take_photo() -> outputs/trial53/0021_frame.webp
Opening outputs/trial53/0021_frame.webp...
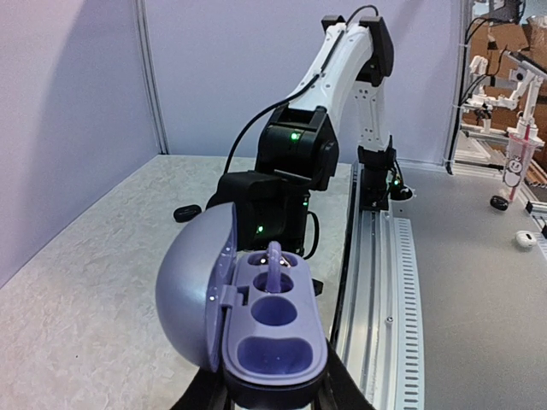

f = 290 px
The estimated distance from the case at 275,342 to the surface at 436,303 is 45 cm.
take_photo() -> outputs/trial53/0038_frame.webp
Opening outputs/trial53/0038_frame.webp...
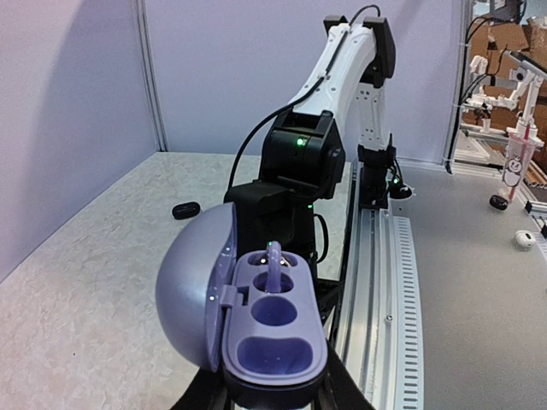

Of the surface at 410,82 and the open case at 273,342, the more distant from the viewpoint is the surface at 410,82.
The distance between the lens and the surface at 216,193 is 74 cm.
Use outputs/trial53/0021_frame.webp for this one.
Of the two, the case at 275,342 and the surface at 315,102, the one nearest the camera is the case at 275,342.
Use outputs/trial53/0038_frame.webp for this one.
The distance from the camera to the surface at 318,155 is 27 cm.
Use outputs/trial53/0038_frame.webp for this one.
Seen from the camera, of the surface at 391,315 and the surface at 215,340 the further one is the surface at 391,315.
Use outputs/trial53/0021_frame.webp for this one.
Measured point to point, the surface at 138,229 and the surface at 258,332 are 65 cm apart.
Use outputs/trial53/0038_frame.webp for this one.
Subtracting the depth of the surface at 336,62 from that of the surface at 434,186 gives 39 cm.
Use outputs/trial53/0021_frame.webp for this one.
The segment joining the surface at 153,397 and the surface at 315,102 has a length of 42 cm.
